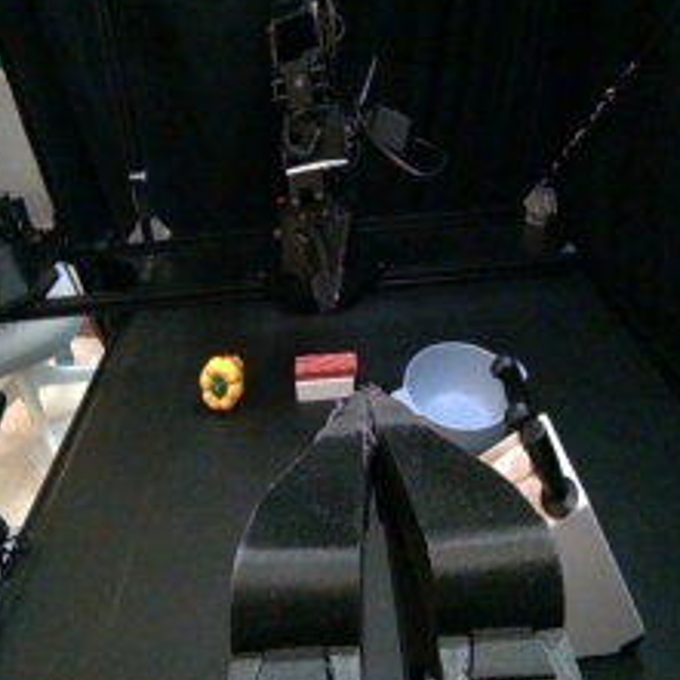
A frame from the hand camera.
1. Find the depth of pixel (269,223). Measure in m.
~0.960 meters
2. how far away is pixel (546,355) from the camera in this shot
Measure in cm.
~65.5 centimeters
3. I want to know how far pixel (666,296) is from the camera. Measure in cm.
~65.4 centimeters
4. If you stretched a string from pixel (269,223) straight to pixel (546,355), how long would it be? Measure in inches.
~21.8 inches
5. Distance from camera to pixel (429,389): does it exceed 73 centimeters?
No
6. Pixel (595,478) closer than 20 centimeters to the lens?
No
